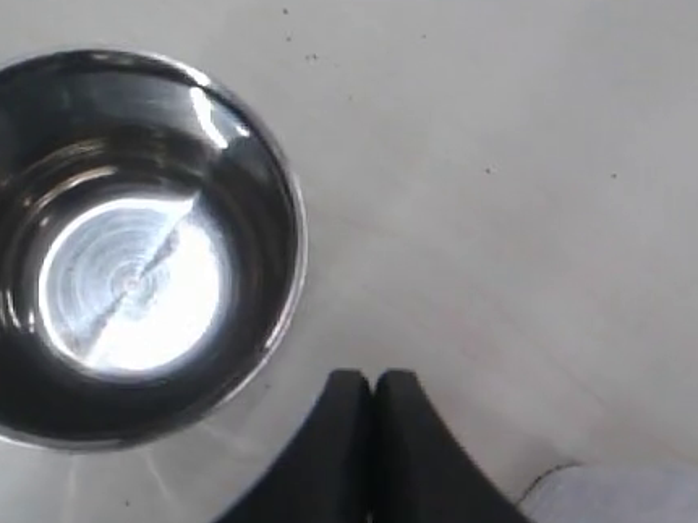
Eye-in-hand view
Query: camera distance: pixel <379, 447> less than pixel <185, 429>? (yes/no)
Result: yes
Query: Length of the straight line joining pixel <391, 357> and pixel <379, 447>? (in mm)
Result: 120
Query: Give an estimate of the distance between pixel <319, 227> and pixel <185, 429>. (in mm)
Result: 63
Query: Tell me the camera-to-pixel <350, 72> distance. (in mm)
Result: 228
